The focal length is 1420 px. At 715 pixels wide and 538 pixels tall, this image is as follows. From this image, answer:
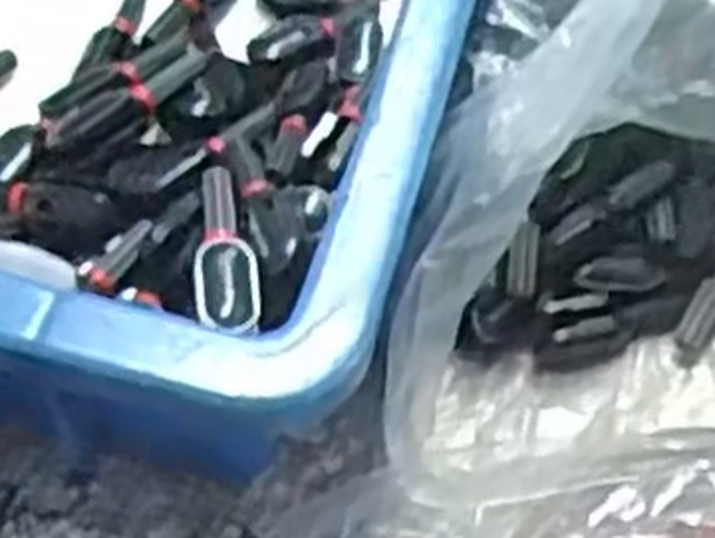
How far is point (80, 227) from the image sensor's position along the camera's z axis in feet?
1.034

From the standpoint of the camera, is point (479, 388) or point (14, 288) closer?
point (14, 288)

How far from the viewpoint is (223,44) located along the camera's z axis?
37.2 cm

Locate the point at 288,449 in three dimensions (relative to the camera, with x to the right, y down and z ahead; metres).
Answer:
(-0.015, 0.040, 0.318)

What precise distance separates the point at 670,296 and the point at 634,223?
0.020 metres

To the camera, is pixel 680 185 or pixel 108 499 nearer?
pixel 108 499

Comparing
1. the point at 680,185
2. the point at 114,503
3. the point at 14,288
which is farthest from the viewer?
the point at 680,185

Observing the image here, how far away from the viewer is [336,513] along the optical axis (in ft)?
1.024

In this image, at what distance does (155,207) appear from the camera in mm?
316

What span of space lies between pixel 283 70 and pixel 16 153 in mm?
70

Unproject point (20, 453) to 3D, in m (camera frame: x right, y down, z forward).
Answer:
(-0.075, 0.041, 0.313)

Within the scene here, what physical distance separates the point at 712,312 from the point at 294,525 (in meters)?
0.109

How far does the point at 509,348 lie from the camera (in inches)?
13.22

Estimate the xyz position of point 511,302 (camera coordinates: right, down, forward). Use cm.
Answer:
(3.5, 0.8, 32.6)

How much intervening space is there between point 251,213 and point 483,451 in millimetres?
76

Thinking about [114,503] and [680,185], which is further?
[680,185]

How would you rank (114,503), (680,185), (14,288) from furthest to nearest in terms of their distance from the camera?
(680,185)
(114,503)
(14,288)

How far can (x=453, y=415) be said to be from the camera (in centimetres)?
32.9

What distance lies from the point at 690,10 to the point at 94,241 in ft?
0.456

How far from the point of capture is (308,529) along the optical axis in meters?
0.309

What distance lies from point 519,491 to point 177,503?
0.074 meters

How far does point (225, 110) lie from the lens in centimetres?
34.4

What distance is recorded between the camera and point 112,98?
33.4cm
